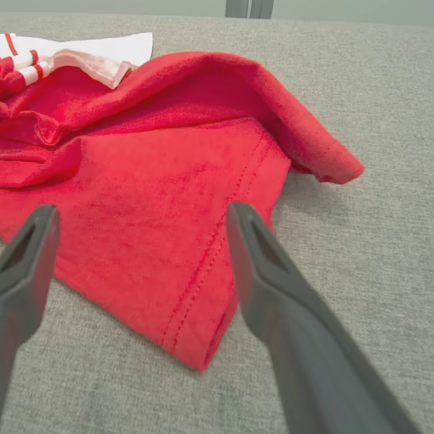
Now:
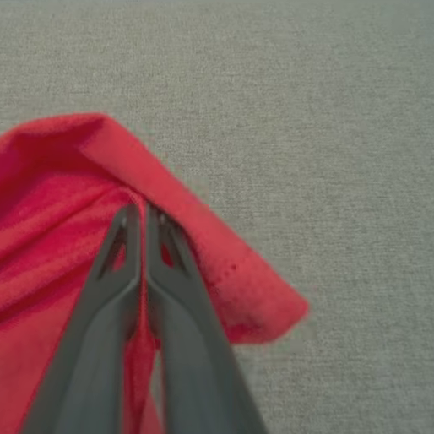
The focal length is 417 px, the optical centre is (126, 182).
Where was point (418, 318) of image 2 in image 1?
out of view
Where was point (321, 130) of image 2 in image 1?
[398, 69]
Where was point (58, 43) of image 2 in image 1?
[197, 23]
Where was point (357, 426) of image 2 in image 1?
[425, 208]
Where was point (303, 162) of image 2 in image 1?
[383, 81]
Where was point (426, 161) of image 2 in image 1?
out of view
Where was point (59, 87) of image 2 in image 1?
[199, 39]
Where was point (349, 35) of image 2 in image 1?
[423, 30]
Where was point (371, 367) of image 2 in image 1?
out of view
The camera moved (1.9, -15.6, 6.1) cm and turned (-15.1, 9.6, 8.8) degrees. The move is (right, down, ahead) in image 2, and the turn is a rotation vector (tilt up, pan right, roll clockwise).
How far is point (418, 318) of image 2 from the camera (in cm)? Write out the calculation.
Same point in image 1: out of view, so can't triangulate
Depth by eye ≈ 17.4 cm
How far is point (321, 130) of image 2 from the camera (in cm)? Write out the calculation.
Same point in image 1: (398, 69)
Lens distortion: too large to triangulate
Depth by eye ≈ 22.6 cm
